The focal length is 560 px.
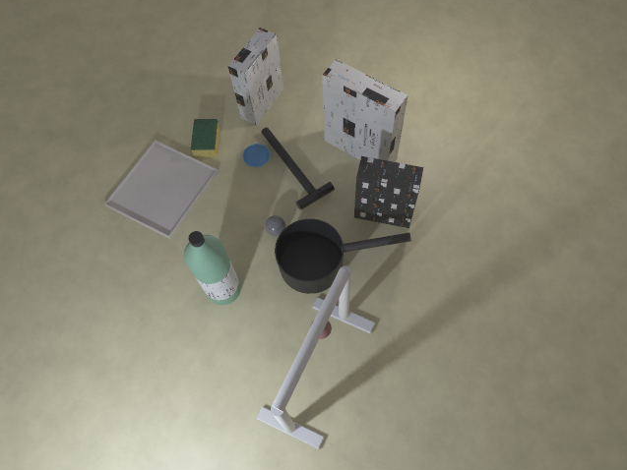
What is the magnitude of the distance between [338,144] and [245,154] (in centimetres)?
26.5

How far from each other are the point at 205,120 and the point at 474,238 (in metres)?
0.828

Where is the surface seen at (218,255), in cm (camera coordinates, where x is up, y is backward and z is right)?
(-4.3, -120.6, -20.5)

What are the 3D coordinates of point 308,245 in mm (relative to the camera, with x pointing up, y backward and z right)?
(-27, -1474, -13)

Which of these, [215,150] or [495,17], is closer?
[215,150]

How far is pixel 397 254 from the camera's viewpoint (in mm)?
1457

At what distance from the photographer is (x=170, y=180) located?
1.577 metres

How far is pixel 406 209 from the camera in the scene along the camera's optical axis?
1.400m

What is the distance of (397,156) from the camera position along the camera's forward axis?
157.0 cm

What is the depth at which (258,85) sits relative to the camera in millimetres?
1545

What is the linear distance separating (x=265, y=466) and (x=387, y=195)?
692 mm

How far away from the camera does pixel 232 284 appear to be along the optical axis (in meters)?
1.348

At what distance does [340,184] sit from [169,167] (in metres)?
0.485

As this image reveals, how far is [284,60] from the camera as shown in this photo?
175.3 cm

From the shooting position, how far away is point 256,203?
1.539 meters

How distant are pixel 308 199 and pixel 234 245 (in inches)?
9.18

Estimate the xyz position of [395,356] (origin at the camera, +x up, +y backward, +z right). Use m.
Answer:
(-0.296, -1.342, 0.199)

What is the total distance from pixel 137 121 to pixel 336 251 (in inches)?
28.48

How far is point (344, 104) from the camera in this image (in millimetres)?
1413
